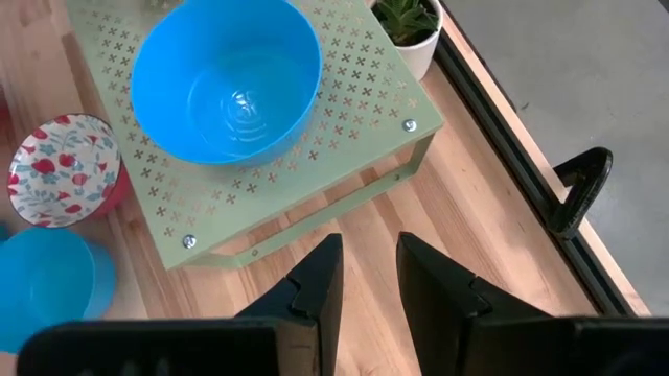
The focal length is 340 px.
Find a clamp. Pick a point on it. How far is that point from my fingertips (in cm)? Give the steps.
Where the fingertips would meet: at (373, 247), depth ≈ 10.9 cm
Clamp: at (580, 183), depth ≈ 32.2 cm
Ahead = object depth - fingertip depth = 32.2 - 10.9 = 21.3 cm
Right of the fingertips ≈ 21.9 cm
Down from the fingertips ≈ -2.5 cm
Total distance = √(ahead² + right² + down²) = √(21.3² + 21.9² + (-2.5)²) = 30.7 cm
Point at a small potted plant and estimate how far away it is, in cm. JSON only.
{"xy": [406, 21], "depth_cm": 32.4}
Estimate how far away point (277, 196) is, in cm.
23.3
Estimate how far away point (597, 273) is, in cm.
31.8
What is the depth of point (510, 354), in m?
0.05
